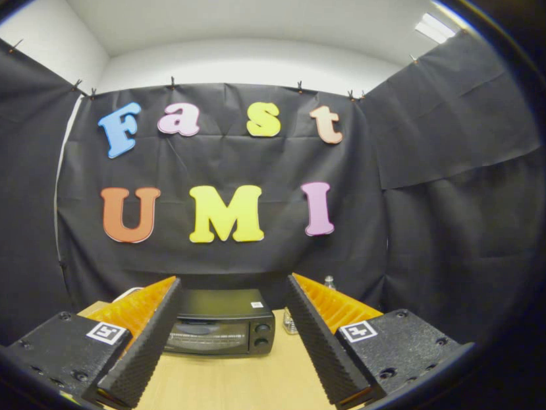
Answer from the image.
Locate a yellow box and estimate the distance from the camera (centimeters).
No yellow box in view, so I can't say.

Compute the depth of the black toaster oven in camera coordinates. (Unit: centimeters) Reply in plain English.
Estimated at 48.6 centimeters.

